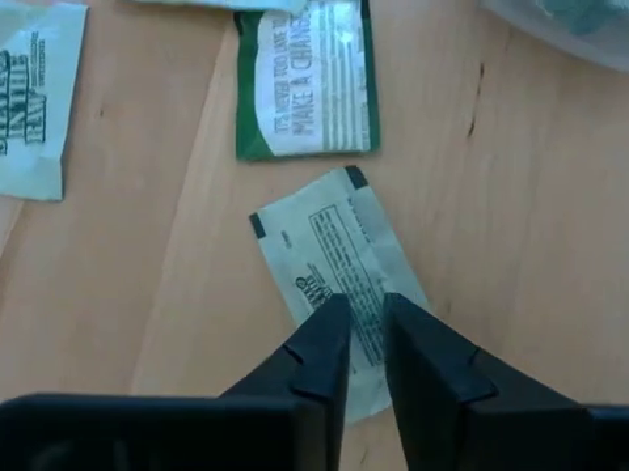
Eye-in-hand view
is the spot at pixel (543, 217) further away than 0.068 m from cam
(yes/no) Yes.
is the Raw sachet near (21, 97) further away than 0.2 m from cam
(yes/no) No.
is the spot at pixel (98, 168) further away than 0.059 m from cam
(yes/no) Yes.
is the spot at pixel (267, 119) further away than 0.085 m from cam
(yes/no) Yes.
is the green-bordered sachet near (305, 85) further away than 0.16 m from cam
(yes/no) No.
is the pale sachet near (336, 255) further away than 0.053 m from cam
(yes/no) Yes.
